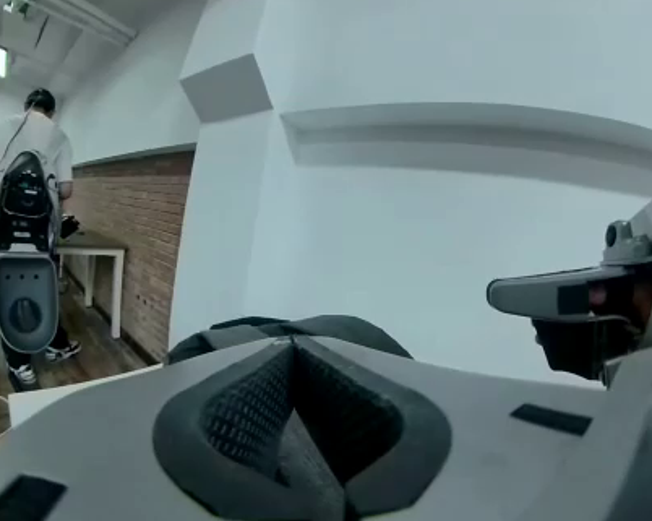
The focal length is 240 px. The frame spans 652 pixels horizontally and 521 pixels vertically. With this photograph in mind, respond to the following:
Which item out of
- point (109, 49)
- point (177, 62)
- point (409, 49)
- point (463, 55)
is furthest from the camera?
point (109, 49)

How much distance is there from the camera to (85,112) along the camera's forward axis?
2.084 meters

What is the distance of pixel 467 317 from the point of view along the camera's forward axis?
0.740 meters

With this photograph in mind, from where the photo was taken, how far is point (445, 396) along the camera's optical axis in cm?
6.6

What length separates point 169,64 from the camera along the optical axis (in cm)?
117.8

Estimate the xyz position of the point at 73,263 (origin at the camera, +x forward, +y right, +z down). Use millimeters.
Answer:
(2486, -3549, 201)

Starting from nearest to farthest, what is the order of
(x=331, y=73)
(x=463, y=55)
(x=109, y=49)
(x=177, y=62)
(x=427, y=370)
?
(x=427, y=370) < (x=463, y=55) < (x=331, y=73) < (x=177, y=62) < (x=109, y=49)

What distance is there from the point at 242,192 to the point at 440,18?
92.3 cm

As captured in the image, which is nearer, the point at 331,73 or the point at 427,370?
the point at 427,370

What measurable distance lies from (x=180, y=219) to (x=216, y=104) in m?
0.784

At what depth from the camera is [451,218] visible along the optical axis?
740 millimetres

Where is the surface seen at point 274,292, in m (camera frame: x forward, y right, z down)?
(0.986, -0.204, 0.134)

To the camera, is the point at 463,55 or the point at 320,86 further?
the point at 320,86

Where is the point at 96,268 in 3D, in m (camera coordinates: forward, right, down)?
(2.053, -2.489, 0.188)

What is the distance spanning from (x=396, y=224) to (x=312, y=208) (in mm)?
323

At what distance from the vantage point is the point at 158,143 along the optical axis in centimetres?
117.9

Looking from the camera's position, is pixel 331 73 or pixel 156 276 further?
pixel 156 276

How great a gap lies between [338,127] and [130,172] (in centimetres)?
189.4

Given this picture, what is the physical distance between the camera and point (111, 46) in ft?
5.804

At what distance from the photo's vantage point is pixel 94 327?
71.36 inches

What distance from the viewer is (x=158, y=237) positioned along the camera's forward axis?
1442 mm

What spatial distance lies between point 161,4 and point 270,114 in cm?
255.9

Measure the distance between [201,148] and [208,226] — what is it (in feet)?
1.203
